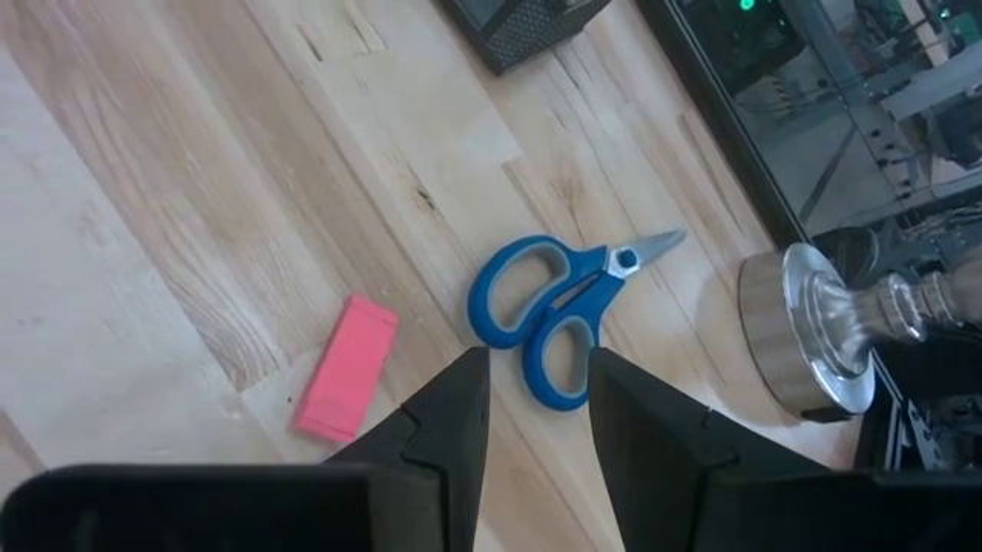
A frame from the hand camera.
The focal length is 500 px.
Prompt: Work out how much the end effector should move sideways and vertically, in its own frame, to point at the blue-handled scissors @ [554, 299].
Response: Shift 0.018 m to the right and 0.033 m down.

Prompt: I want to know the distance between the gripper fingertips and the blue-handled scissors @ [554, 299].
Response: The gap is 0.120 m.

